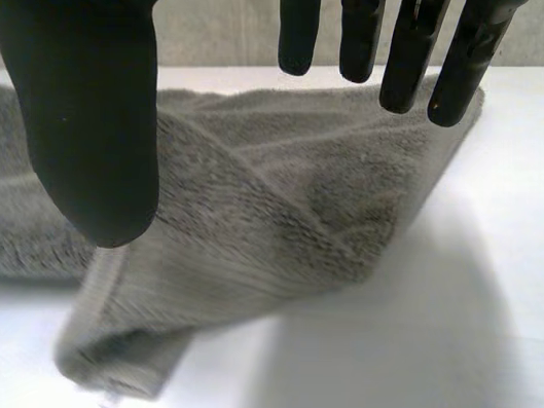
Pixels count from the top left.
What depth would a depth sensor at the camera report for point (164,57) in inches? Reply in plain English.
It's about 27.6 in away.
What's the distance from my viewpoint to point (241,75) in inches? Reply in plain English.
Around 25.0 in.
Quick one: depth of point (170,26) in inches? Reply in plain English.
Looks like 26.5 in.
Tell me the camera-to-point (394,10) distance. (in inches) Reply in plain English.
It's about 23.0 in away.
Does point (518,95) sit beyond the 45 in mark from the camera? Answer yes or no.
no
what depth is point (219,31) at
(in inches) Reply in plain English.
I'd estimate 25.9 in.
